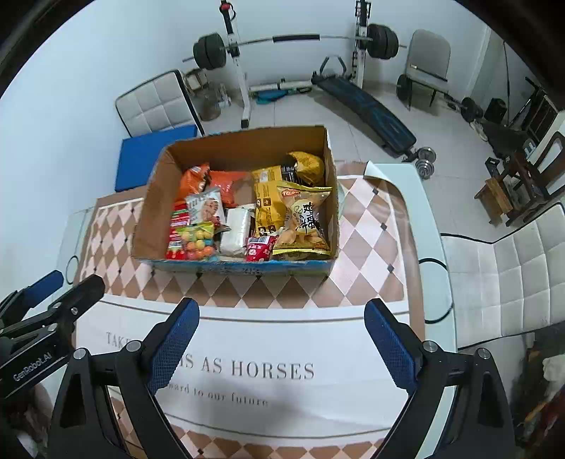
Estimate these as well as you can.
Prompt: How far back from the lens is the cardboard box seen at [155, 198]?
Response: Its depth is about 378 mm.

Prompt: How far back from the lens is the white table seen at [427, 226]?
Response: Its depth is about 380 mm.

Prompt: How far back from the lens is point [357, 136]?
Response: Its depth is about 1441 mm.

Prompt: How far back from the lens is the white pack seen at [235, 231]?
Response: Its depth is about 382 mm.

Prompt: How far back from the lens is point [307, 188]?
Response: Its depth is about 329 mm.

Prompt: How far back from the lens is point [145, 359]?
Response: Its depth is about 64 mm.

